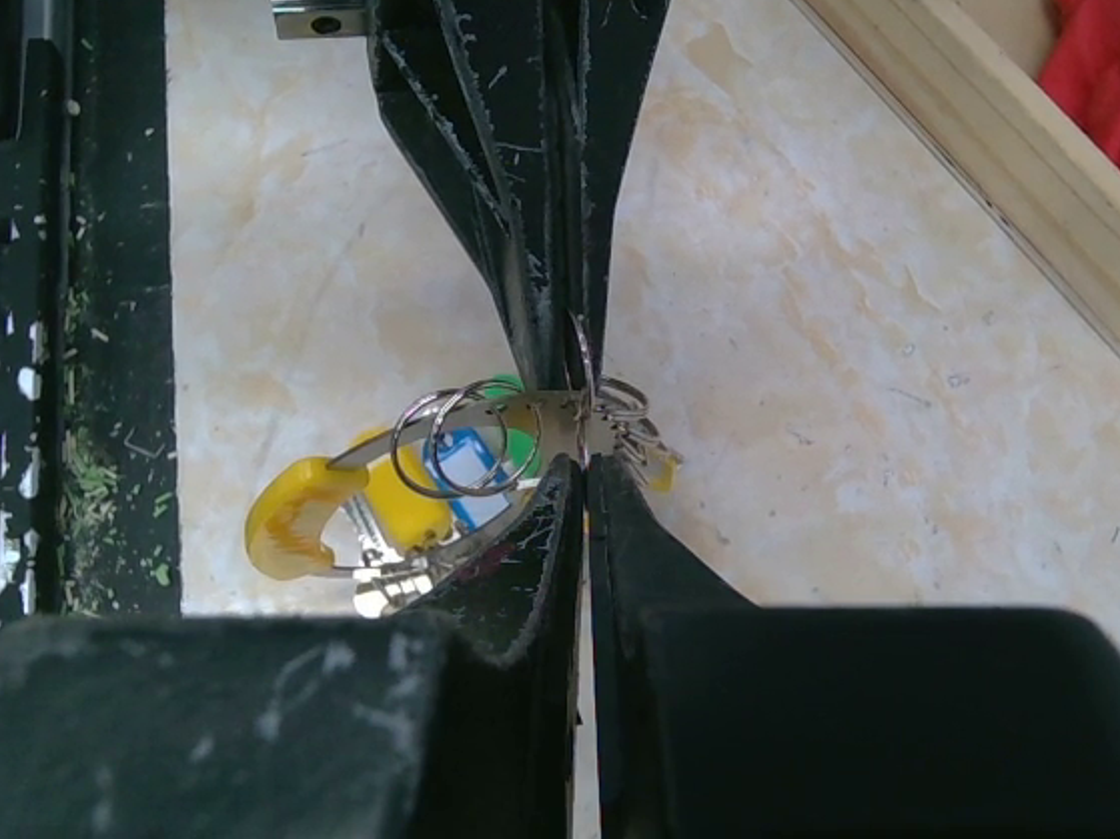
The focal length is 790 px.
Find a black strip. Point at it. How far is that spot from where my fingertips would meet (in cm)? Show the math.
Where the fingertips would meet: pixel (593, 471), depth ≈ 14.9 cm
Black strip: pixel (121, 443), depth ≈ 28.1 cm
Ahead = object depth - fingertip depth = 28.1 - 14.9 = 13.2 cm
Right of the fingertips ≈ -17.4 cm
Down from the fingertips ≈ 0.8 cm
Straight-line distance = sqrt(ahead^2 + right^2 + down^2) = sqrt(13.2^2 + (-17.4)^2 + 0.8^2) = 21.9 cm
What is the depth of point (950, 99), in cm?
36.0
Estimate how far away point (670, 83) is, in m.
0.367
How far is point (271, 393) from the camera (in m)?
0.282
